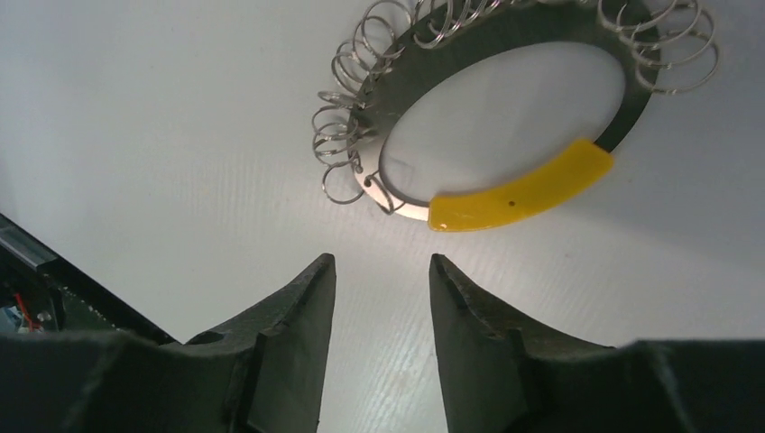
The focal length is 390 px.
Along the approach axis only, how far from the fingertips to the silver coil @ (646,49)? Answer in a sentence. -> Measured along the approach axis, the fingertips are short of the silver coil @ (646,49) by 4.6 cm.
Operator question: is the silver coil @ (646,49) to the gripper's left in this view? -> No
